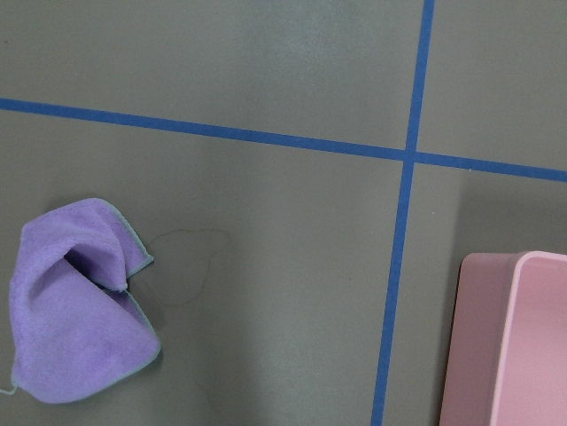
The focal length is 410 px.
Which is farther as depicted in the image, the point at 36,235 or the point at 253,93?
the point at 253,93

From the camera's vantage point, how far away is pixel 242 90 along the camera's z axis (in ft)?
1.232

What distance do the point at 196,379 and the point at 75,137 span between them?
246 mm

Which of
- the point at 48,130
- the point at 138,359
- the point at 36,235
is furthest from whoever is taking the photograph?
the point at 48,130

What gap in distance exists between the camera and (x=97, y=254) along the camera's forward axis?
33.5cm

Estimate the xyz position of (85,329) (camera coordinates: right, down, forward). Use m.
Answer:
(-0.153, 0.091, 0.315)

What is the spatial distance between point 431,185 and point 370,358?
168 millimetres

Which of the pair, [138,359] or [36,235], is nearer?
[36,235]

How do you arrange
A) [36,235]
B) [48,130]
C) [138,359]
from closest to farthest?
[36,235]
[138,359]
[48,130]

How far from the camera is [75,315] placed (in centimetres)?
30.8

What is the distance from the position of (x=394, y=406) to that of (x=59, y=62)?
0.438 m

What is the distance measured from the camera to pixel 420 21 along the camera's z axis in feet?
1.243

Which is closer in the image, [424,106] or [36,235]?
[36,235]

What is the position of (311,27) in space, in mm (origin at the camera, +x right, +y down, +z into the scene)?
(25, -169, 377)

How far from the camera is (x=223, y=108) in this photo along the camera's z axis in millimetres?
375

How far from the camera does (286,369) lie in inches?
14.68

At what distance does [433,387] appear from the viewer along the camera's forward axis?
1.228ft

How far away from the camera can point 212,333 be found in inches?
14.66

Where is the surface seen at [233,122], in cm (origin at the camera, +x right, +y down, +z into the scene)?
(-4.7, -8.1, 37.5)

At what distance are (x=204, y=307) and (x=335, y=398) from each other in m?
0.145

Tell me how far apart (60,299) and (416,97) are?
34.3cm

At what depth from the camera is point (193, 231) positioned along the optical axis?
37.3 cm

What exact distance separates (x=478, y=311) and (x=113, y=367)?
0.296 meters
